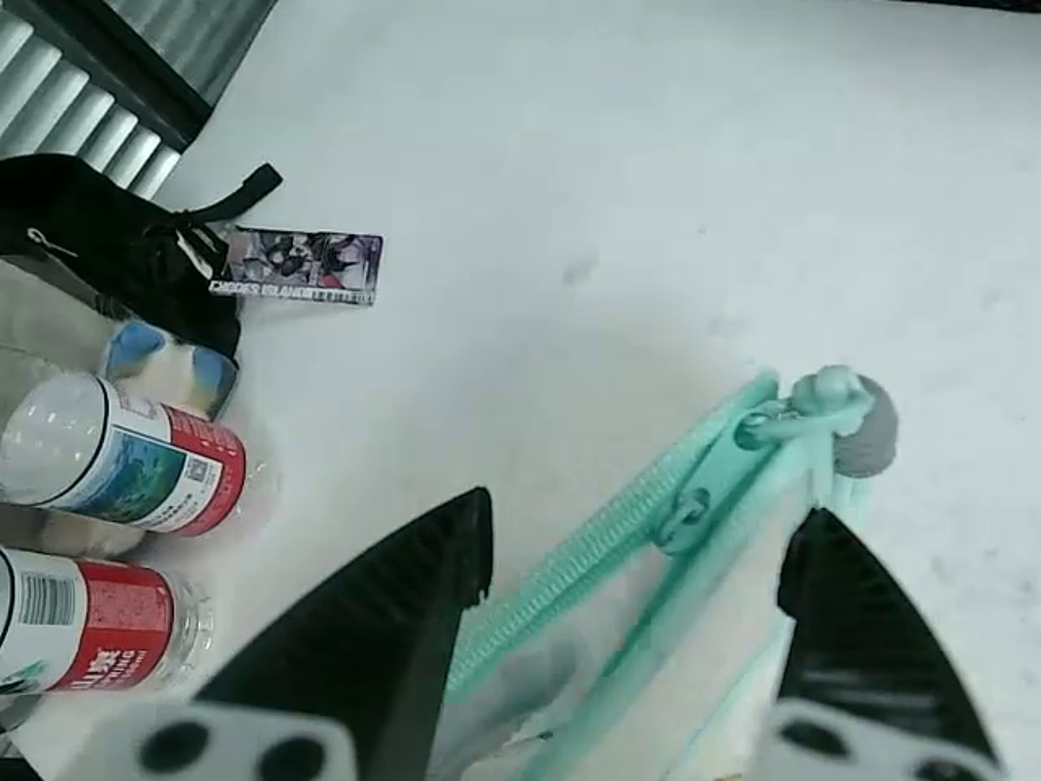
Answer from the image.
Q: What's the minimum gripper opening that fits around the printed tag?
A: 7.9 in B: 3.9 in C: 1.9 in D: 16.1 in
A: C
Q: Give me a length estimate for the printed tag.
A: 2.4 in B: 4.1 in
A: B
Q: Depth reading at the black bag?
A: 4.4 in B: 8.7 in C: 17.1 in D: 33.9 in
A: C
